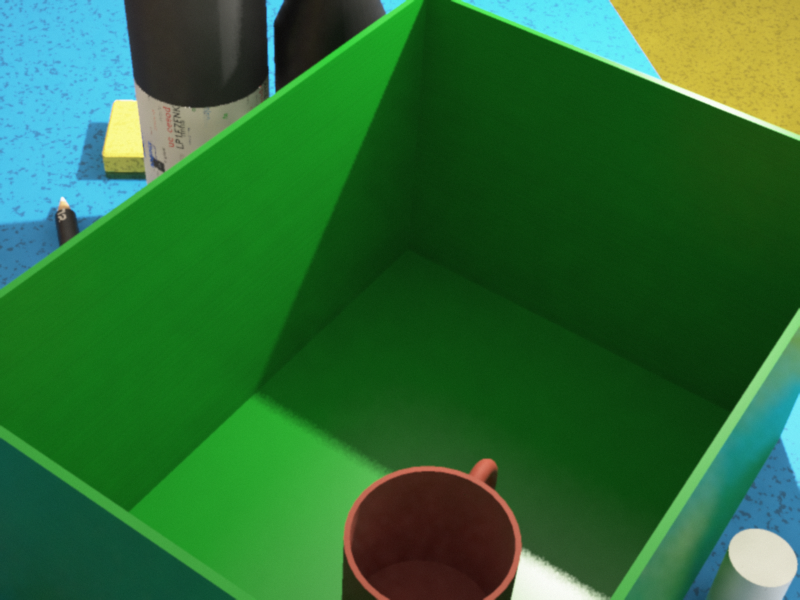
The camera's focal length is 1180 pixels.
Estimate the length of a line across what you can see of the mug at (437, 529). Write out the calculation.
Actual size ≈ 8.9 cm
Edges: (344, 529), (518, 529)
Size in pixels = 518 - 344 = 174 px
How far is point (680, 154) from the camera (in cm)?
69.3
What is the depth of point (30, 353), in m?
0.562
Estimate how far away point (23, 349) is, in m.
0.556
